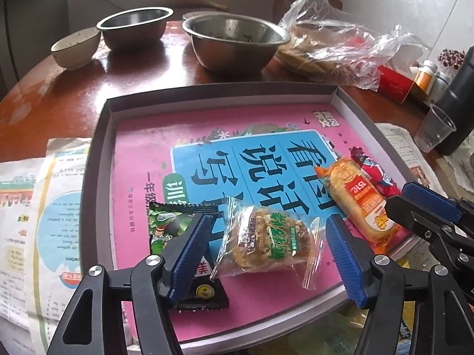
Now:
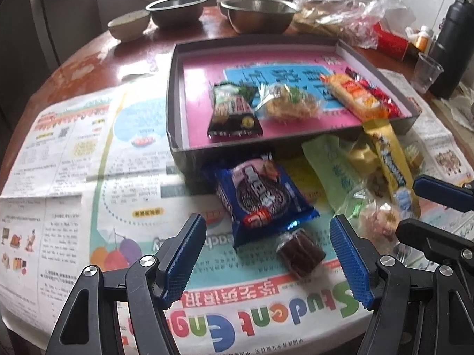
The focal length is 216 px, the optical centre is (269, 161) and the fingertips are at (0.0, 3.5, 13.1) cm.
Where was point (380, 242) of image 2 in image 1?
out of view
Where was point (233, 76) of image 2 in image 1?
[184, 163]
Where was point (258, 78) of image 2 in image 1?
[221, 169]
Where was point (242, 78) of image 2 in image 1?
[197, 169]
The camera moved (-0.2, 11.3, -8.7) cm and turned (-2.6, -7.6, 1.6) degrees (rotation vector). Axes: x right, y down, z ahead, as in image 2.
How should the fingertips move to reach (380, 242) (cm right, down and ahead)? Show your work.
Same point in image 1: out of view, so can't triangulate
Depth by eye ≈ 16.0 cm
Right of the camera ≈ 9.6 cm
Down from the camera ≈ 7.1 cm
Offset = (right, down, depth) - fingertips = (9.6, 7.1, 16.0) - (0.0, 3.5, 13.1) = (9.6, 3.6, 2.9) cm
Between the fingers? no
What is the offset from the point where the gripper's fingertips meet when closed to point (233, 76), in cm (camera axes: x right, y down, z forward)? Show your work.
Same point in image 1: (184, 163)
Lens distortion: too large to triangulate
Depth by eye ≈ 27.7 cm
Right of the camera ≈ -5.0 cm
Down from the camera ≈ -11.6 cm
Offset = (right, down, depth) - fingertips = (-5.0, -11.6, 27.7) - (0.0, 3.5, 13.1) = (-5.0, -15.1, 14.6) cm
Between the fingers? no
